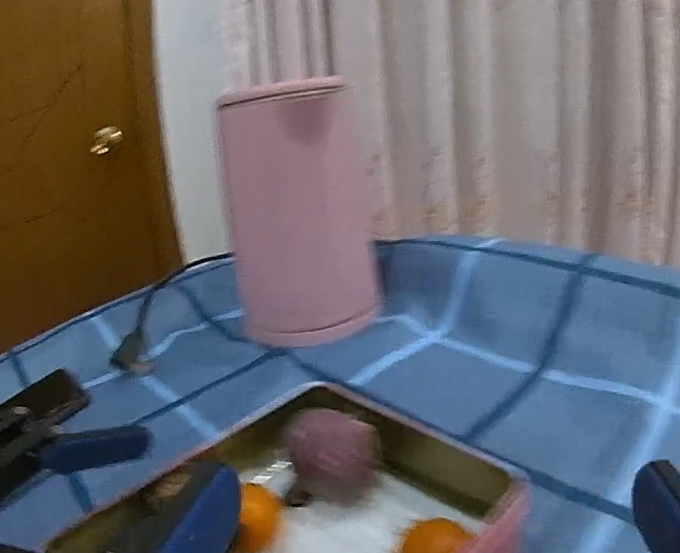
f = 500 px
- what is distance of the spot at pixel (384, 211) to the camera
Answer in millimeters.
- Looks like 1122 millimeters.
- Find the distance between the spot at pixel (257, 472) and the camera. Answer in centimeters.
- 28 centimeters or so.
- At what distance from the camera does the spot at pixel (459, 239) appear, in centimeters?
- The depth is 50 centimeters.
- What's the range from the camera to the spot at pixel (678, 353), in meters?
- Maybe 0.30 meters.
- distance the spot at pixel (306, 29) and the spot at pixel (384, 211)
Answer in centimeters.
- roughly 44 centimeters
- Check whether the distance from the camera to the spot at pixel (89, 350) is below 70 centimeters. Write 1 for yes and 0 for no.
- 1
